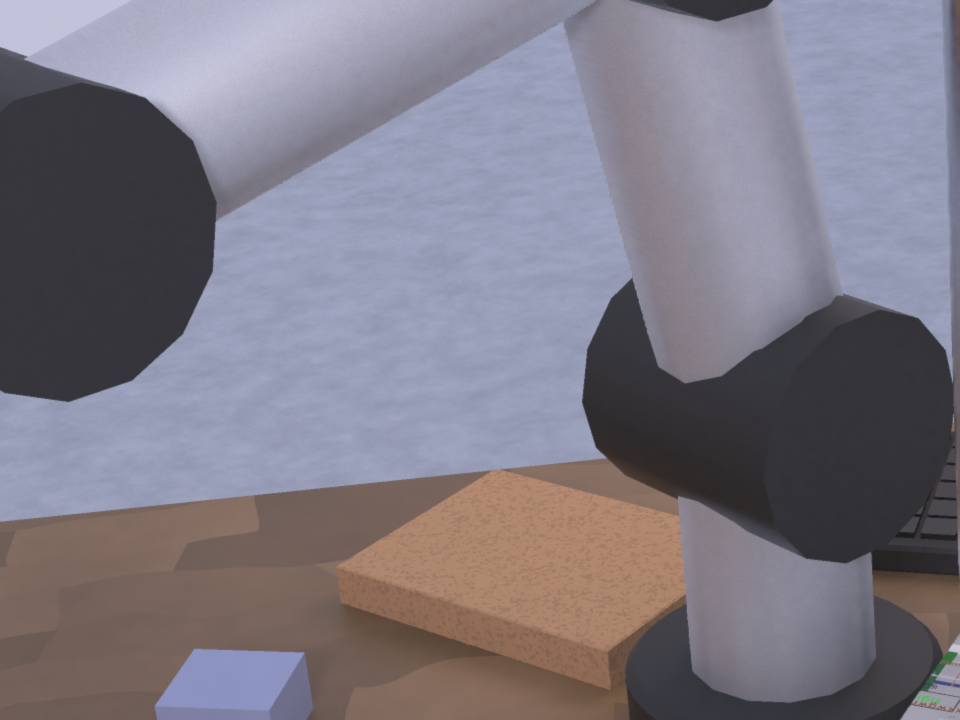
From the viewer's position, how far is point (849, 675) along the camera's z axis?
36.01 inches

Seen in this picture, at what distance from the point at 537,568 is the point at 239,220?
3185 millimetres

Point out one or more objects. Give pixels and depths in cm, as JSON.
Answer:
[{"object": "block", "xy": [238, 687], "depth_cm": 98.3}]

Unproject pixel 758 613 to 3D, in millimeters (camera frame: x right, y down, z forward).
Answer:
(108, 99, 896)

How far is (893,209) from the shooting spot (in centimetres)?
388.1

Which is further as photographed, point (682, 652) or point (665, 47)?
point (682, 652)

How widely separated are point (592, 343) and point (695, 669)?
14.1 cm

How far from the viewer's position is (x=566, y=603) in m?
1.036

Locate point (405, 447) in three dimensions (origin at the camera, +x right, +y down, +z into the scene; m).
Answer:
(-0.103, 0.121, 3.199)

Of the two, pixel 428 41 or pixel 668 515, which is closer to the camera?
pixel 428 41

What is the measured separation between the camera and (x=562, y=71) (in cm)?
489.5

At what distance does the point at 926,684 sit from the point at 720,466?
11.1cm

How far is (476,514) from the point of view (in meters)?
1.129

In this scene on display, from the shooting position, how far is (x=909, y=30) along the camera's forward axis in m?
4.901

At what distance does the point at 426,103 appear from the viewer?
4.780 m

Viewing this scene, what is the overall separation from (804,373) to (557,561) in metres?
0.270

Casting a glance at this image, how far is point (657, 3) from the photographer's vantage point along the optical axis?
0.755m

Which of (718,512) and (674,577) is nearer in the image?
(718,512)
